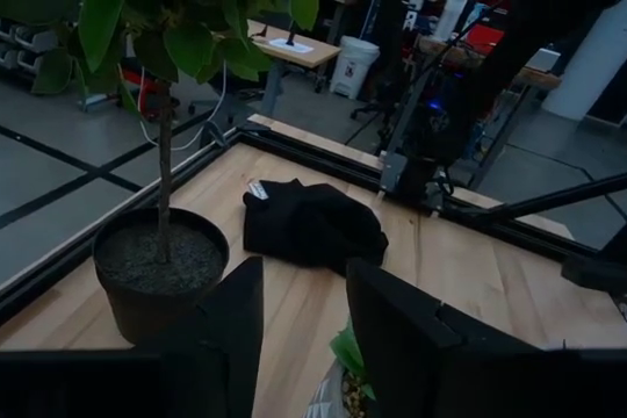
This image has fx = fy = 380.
What's the camera depth reading for the dark pot (millimetres)?
Answer:
315 millimetres.
What's the camera depth reading for the black cloth (millimetres)?
Answer:
506 millimetres.
In this image, is the black cloth narrower than 79 millimetres? (Y/N)
Answer:
N.
How far is the black cloth @ <312, 228> located from the dark pot @ <145, 312> (millimetres)?
Answer:
257 millimetres.
